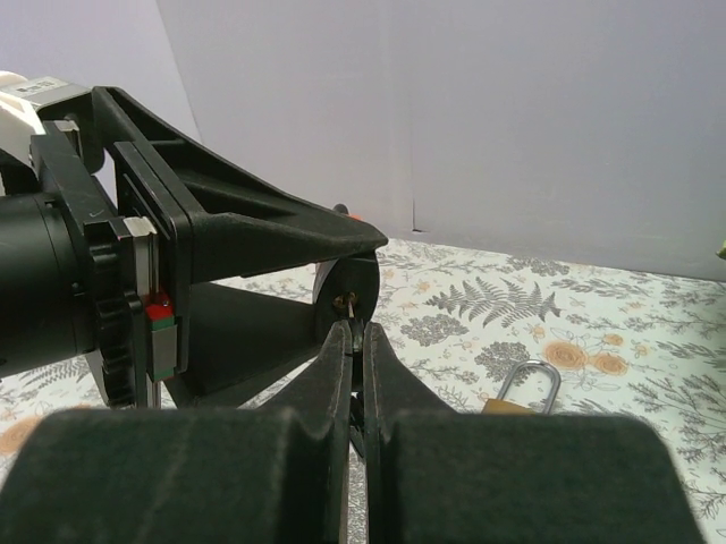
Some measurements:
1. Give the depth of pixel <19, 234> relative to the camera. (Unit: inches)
5
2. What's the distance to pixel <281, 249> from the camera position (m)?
0.14
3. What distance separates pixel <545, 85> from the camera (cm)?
51
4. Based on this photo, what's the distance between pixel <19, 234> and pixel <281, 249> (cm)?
7
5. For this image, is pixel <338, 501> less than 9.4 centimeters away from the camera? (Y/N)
Y
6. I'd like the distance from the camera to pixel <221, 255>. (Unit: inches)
5
